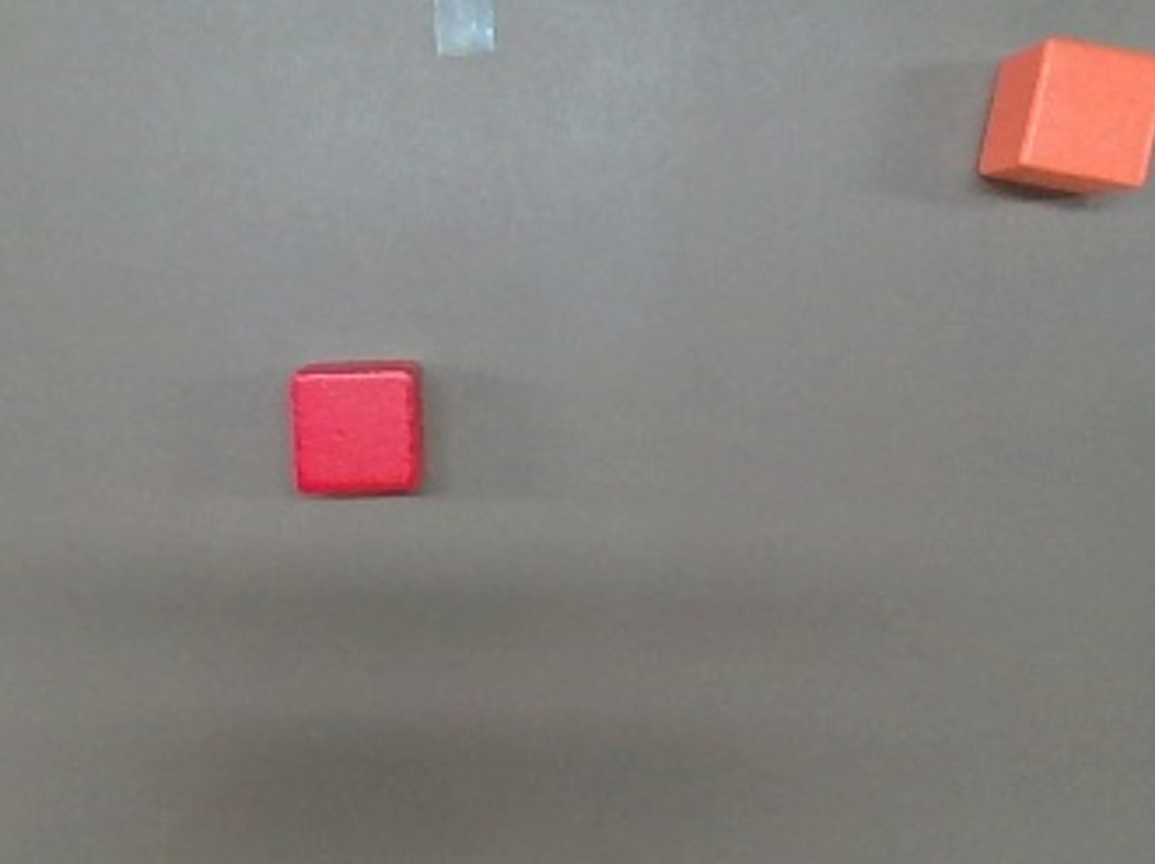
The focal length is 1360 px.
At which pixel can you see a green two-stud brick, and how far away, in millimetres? I can't see the green two-stud brick here.
Locate a red block and estimate the distance from the camera (millimetres). <358, 432>, 537 mm
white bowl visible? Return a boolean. false
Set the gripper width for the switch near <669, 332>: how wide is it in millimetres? There isn't a switch in this view.
